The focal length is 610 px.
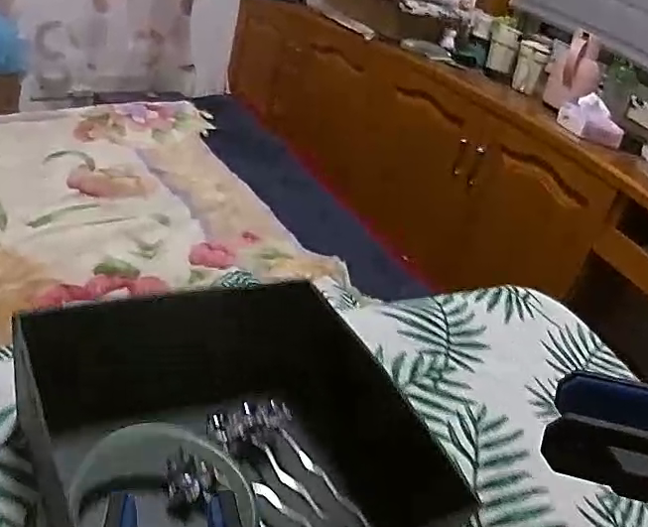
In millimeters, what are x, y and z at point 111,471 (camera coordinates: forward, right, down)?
(201, -75, 75)

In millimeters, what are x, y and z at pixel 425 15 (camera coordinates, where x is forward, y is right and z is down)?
(1658, 321, -715)

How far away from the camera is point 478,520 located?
0.838 feet

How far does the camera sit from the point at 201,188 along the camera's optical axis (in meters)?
1.099

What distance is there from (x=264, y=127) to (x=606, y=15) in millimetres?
1116

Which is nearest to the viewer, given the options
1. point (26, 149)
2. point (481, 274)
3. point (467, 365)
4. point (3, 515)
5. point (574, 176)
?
point (3, 515)

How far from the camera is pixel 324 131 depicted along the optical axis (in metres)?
1.904

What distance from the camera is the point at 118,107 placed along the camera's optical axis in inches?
51.24

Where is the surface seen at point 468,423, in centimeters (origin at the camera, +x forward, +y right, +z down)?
(30.9, 7.9, 8.0)

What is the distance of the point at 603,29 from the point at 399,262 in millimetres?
1160

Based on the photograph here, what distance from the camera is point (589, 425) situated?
0.160 metres

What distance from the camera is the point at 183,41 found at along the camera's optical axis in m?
2.039

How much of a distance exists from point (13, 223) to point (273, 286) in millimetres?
744

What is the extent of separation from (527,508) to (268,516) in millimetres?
137

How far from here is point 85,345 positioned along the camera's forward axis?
0.213 m

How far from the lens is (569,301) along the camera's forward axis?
134.9cm

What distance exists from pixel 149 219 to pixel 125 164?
8.65 inches

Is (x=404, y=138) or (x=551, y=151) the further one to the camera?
(x=404, y=138)

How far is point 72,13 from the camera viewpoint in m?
1.769

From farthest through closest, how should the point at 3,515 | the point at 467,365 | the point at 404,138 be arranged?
1. the point at 404,138
2. the point at 467,365
3. the point at 3,515

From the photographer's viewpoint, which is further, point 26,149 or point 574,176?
point 574,176

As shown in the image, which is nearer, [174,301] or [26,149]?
[174,301]

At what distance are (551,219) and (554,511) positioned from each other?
116.7cm
